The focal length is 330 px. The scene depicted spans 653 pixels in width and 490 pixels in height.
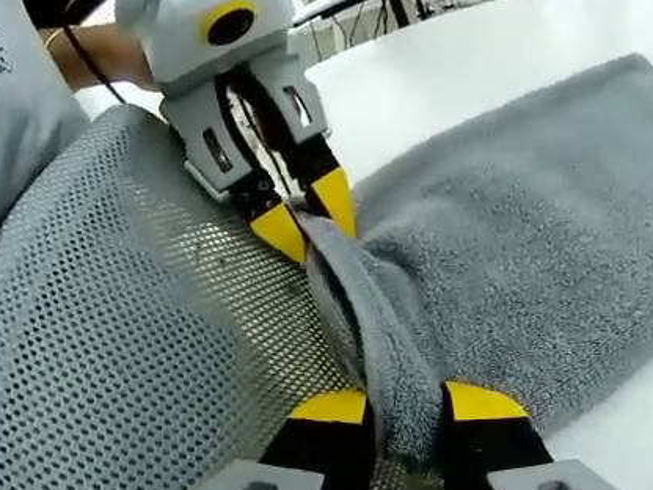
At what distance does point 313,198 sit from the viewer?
18.5 cm

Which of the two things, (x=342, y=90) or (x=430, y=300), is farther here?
(x=342, y=90)

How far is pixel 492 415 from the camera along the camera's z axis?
0.077 m

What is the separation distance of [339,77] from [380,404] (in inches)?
19.22

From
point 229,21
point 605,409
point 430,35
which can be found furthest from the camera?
point 430,35

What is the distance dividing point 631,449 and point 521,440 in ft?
0.231

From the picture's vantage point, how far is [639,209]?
11.3 centimetres

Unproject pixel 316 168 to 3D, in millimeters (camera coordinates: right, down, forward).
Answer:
(-6, -42, 182)

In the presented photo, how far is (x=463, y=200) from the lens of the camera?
16.6cm

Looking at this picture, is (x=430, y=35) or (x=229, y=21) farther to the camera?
(x=430, y=35)

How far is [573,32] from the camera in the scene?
0.964ft

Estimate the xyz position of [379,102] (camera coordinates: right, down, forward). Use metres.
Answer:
(0.052, -0.155, 0.337)

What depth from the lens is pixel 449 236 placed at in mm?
155

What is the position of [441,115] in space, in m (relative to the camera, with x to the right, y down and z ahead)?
(0.097, -0.115, 0.263)

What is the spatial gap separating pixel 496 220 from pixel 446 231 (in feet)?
0.087

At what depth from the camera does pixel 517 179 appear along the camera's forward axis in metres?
0.156

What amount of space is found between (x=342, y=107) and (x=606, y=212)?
1.034 ft

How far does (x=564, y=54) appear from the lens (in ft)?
0.845

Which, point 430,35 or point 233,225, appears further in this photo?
point 430,35

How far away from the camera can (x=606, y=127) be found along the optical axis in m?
0.147

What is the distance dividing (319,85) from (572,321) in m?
0.484

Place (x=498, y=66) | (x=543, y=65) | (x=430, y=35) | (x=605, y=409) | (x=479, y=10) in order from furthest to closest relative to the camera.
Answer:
1. (x=479, y=10)
2. (x=430, y=35)
3. (x=498, y=66)
4. (x=543, y=65)
5. (x=605, y=409)

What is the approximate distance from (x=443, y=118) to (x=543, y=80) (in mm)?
113
